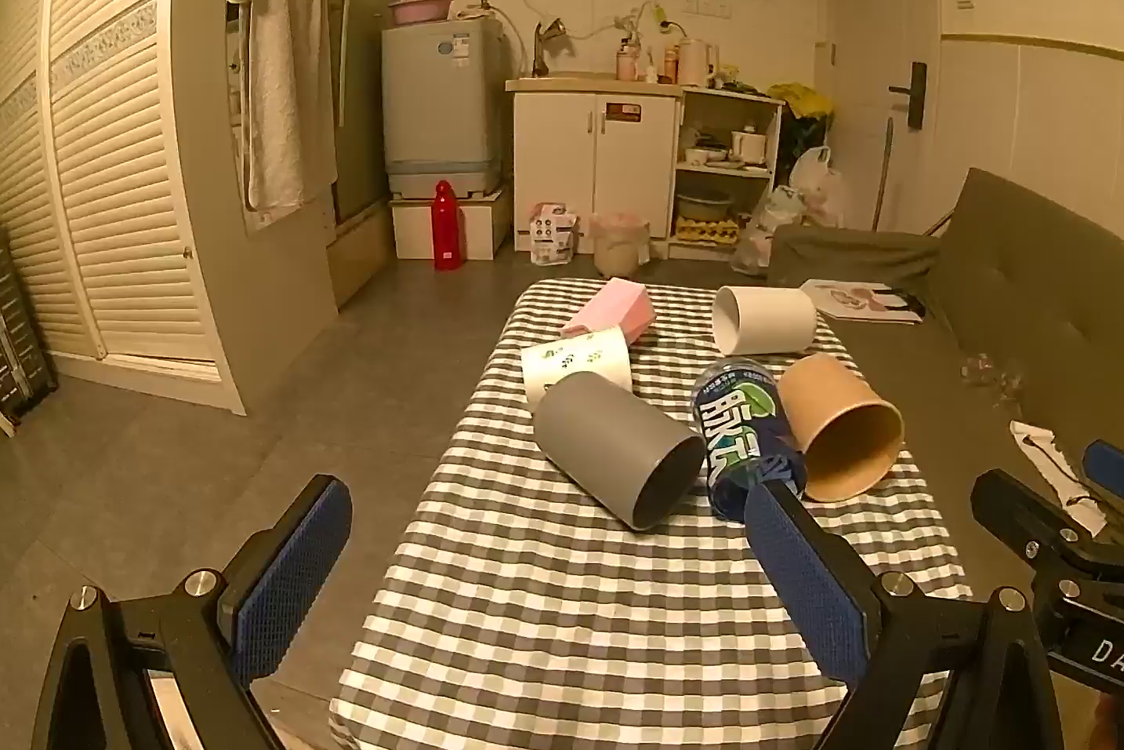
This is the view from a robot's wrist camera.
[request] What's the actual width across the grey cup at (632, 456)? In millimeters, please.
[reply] Around 67mm
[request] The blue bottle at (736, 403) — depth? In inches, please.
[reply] Around 11.9in
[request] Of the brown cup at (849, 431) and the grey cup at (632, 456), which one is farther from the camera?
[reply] The brown cup
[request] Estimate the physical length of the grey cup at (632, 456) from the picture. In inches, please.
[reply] Around 4.4in
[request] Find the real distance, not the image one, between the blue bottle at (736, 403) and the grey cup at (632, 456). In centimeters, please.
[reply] Around 9.1cm
